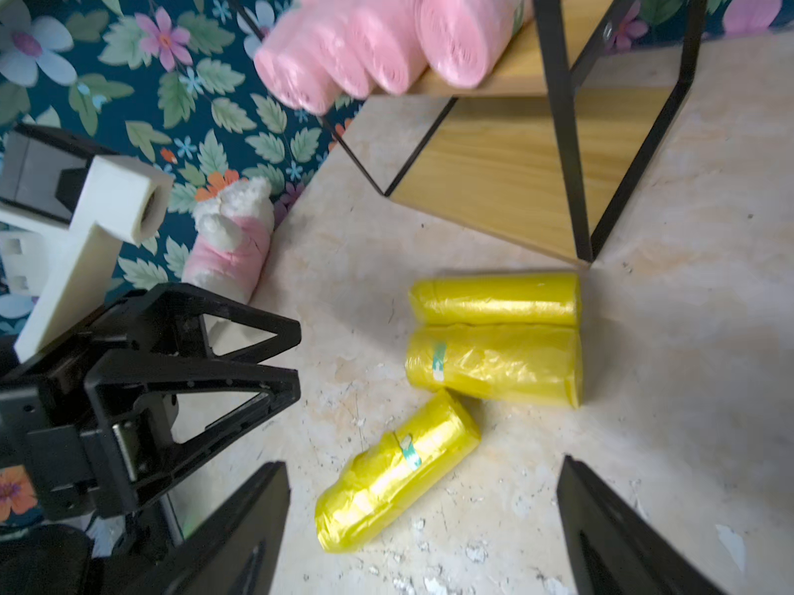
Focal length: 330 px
If the pink roll @ <465, 29> and the shelved yellow roll @ <538, 298> swapped places, would the pink roll @ <465, 29> look smaller to the camera afterward? Format: JSON
Answer:
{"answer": "yes"}
Moving the shelved yellow roll @ <538, 298> which way, right or left, would make it less off-centre in the picture? Format: JSON
Answer:
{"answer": "left"}
